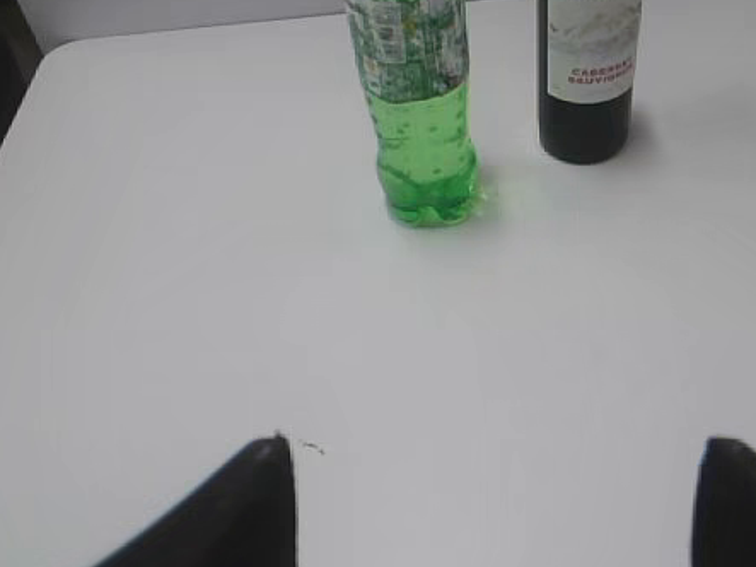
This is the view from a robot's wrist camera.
Prompt: right or left: where does the green sprite bottle at 408,55 have to go to get to the dark wine bottle at 587,28? Return JSON.
Response: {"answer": "right"}

Prompt: Does moving the gripper forward 50 cm result in the fingertips passing the green sprite bottle at 408,55? Return JSON.
Response: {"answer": true}

